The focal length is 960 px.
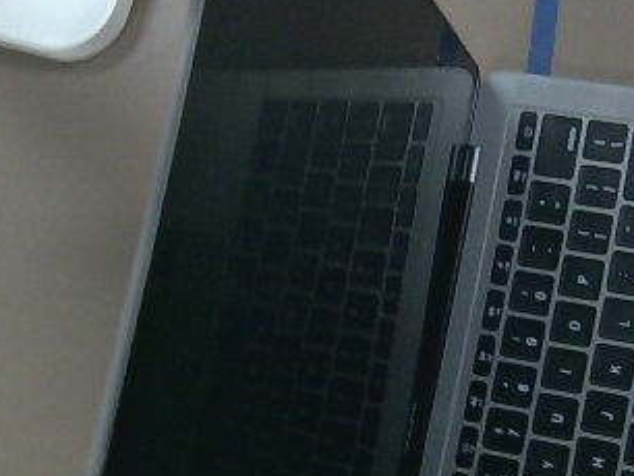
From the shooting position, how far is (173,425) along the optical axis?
0.708 ft

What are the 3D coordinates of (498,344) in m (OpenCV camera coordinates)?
(0.073, 0.043, 0.380)

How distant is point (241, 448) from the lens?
0.246 metres

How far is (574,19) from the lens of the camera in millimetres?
399

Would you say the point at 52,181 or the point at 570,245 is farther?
the point at 52,181

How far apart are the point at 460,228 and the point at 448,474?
10.0 cm

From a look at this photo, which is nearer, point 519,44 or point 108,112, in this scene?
point 519,44

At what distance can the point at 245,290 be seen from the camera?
237 mm

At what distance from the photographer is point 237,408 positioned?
241mm

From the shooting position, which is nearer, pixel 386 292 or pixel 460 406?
pixel 386 292

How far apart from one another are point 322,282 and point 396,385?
0.273ft

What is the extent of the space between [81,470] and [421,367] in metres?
0.159

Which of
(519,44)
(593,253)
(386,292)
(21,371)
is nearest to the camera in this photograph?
(386,292)

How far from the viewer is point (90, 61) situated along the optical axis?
0.445 meters

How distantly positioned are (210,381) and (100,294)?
21.3 centimetres

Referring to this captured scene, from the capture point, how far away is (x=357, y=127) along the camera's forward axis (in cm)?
28.3

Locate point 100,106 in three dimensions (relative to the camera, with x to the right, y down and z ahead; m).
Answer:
(-0.095, -0.058, 0.441)

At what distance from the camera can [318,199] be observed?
265 millimetres

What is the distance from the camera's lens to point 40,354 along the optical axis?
43.2 cm

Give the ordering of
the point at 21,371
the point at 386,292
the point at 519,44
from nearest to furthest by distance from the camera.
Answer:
the point at 386,292, the point at 519,44, the point at 21,371

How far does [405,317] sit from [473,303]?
0.055m

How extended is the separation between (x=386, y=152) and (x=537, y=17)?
0.447 feet

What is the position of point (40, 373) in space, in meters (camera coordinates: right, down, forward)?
(-0.121, 0.060, 0.431)
